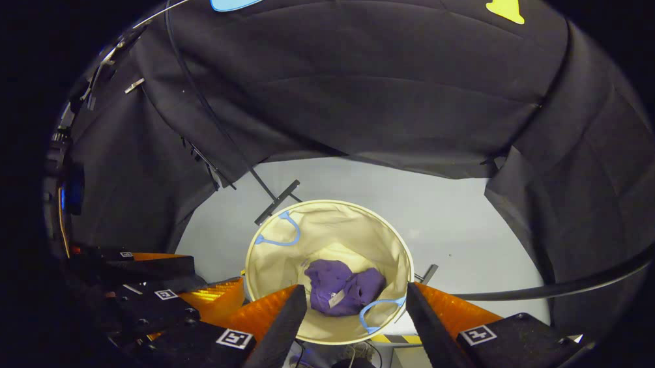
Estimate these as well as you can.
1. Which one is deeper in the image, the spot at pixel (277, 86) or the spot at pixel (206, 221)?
spot at pixel (206, 221)
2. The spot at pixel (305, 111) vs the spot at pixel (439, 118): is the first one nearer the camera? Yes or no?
No
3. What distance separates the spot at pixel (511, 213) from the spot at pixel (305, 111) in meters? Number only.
1.11
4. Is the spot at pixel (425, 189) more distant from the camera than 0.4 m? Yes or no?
Yes
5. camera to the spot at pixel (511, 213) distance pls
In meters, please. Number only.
0.73
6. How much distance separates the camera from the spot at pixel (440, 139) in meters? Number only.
0.79
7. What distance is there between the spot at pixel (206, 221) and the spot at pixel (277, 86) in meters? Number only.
1.03
